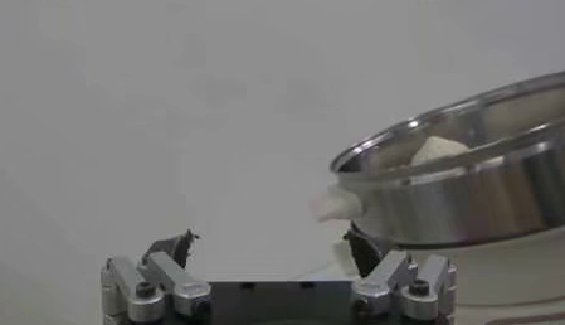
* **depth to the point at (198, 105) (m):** 0.685
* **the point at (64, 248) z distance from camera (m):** 0.649
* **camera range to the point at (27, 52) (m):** 0.611
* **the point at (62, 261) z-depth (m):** 0.650
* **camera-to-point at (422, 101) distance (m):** 0.779
